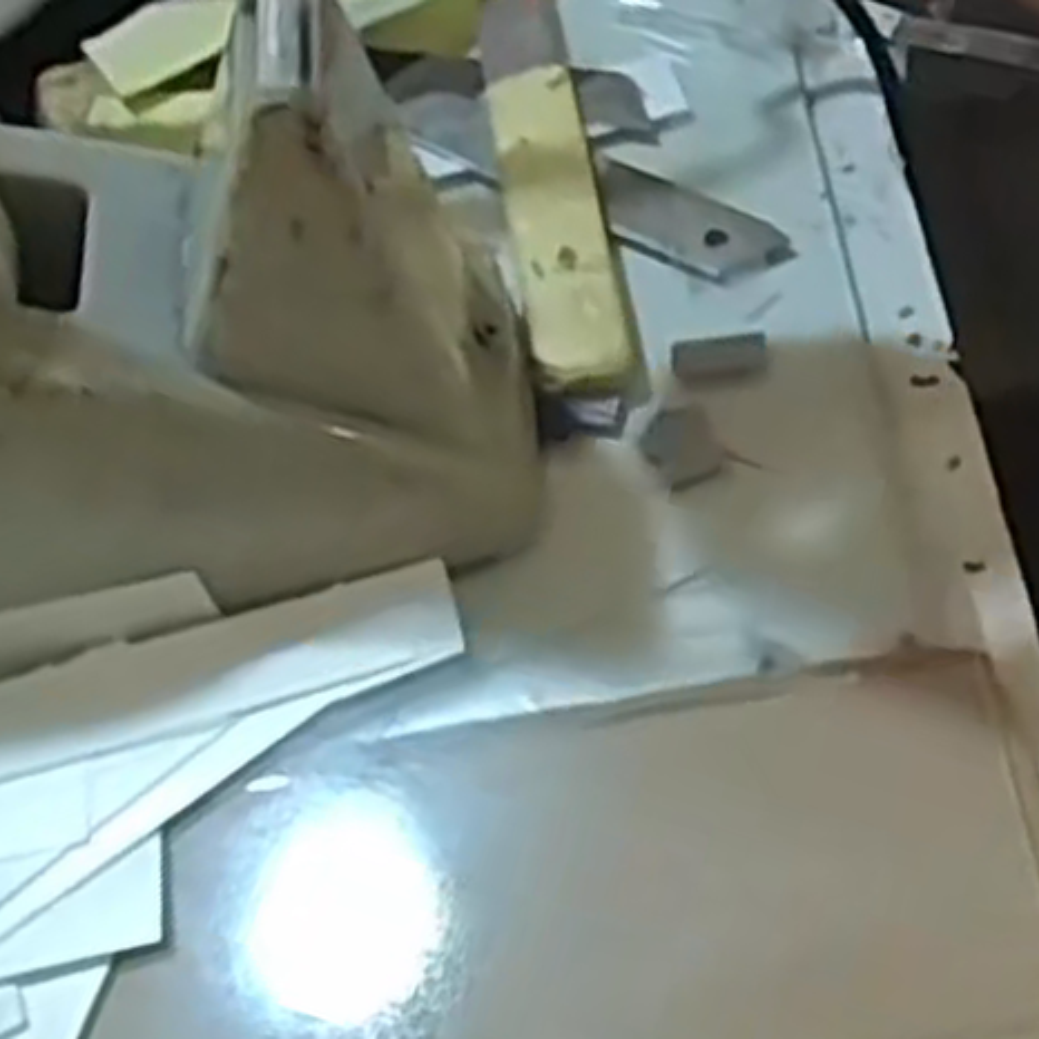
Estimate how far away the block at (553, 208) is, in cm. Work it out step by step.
Opposite edges: (522, 71), (594, 394)
Actual size ≈ 7.2 cm
Size in pixels = sqrt((594 - 522)^2 + (394 - 71)^2) = 331 px
Focal length ≈ 1620 px
Distance = focal length * actual size / size in pixels = 1620 * 7.2 / 331 = 35.2 cm
